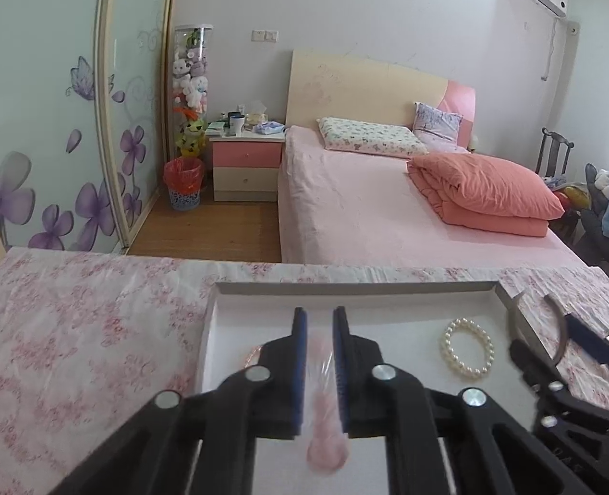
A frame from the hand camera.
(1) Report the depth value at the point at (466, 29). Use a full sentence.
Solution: The point at (466, 29) is at a depth of 5.2 ft.
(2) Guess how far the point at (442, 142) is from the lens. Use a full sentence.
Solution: The image puts the point at (442, 142) at a depth of 6.1 ft.
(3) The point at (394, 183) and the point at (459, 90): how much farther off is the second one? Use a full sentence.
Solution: Behind the point at (394, 183), at a greater camera distance, sits the point at (459, 90), by 1.6 ft.
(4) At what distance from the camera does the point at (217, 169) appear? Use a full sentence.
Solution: Relative to the camera, the point at (217, 169) sits at a depth of 5.8 ft.
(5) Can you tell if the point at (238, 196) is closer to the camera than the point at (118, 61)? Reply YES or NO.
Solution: NO
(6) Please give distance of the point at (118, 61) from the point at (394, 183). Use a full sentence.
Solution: The segment joining the point at (118, 61) and the point at (394, 183) has a length of 5.0 ft.
